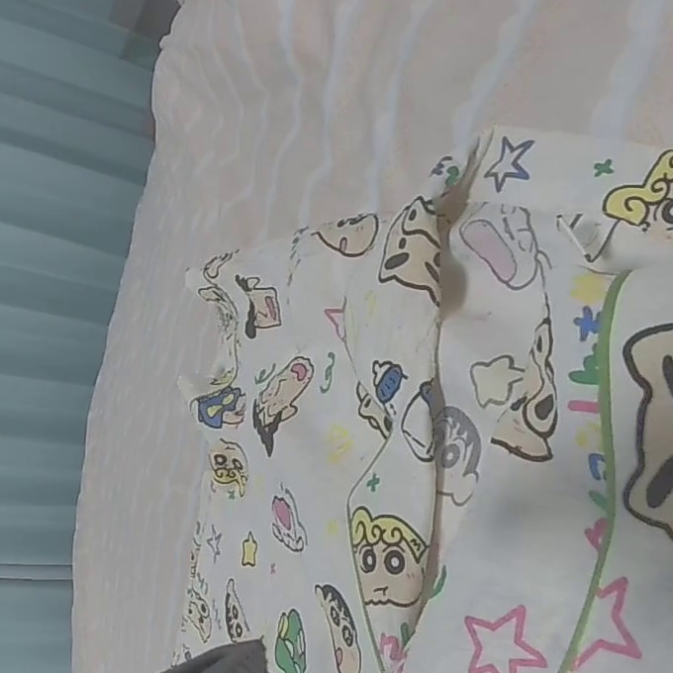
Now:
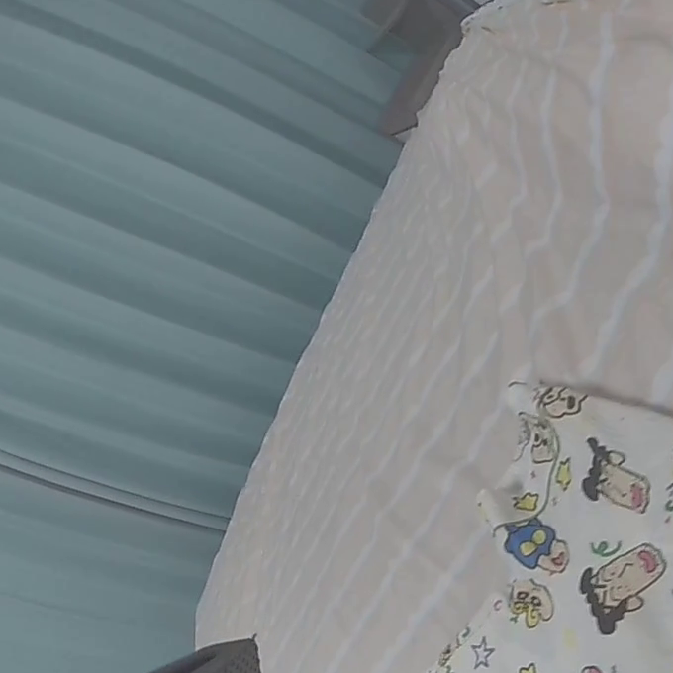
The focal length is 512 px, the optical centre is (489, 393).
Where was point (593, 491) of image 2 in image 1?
[252, 329]
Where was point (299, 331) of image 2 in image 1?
[99, 353]
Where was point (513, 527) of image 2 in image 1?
[204, 398]
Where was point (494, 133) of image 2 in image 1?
[191, 77]
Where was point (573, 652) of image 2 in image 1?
[263, 494]
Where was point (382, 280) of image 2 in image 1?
[144, 264]
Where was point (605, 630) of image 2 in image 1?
[270, 451]
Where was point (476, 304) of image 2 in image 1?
[195, 236]
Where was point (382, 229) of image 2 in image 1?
[144, 219]
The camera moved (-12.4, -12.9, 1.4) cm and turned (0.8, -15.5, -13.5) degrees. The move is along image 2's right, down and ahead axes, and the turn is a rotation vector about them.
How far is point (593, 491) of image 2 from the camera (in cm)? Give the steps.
Match in image 1: (252, 329)
Lens distortion: too large to triangulate
Estimated depth ≈ 34.0 cm
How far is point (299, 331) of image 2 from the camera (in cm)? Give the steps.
Match in image 1: (99, 353)
Lens distortion: too large to triangulate
Estimated depth ≈ 154.5 cm
